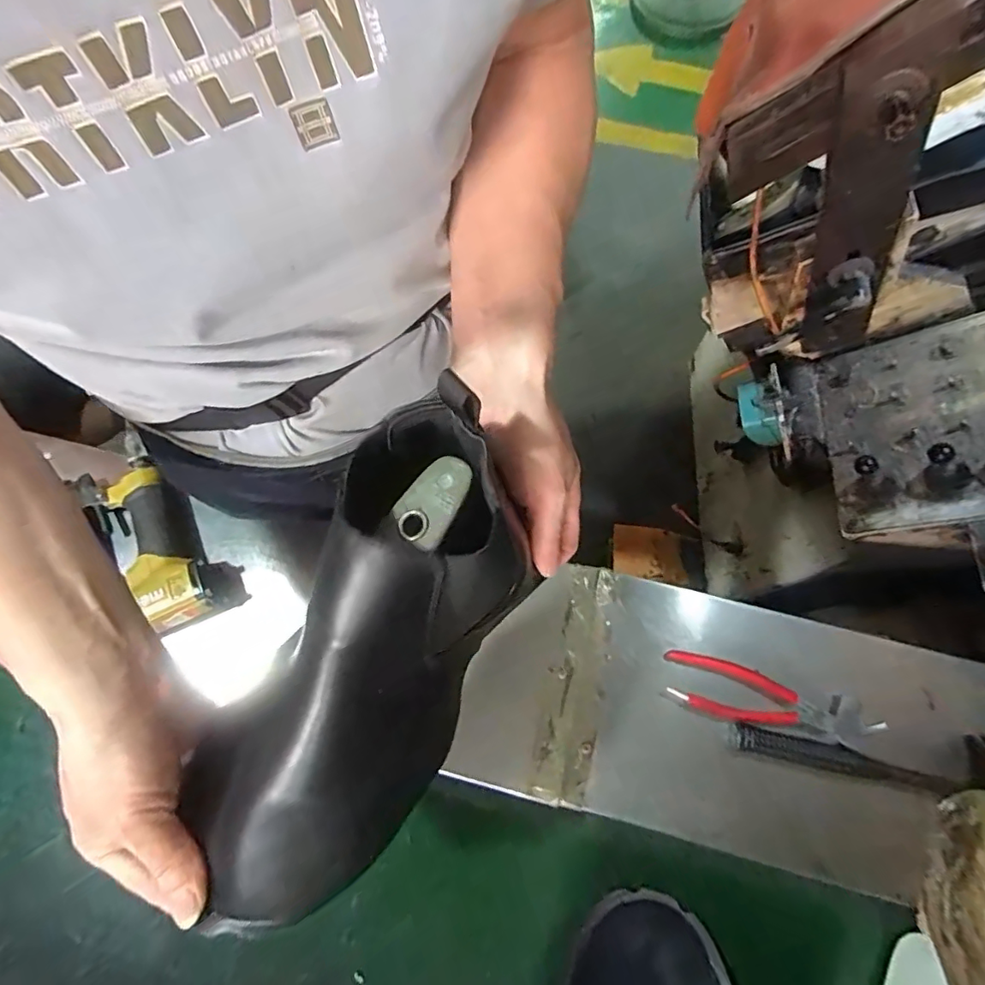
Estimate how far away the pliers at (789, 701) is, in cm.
50.0
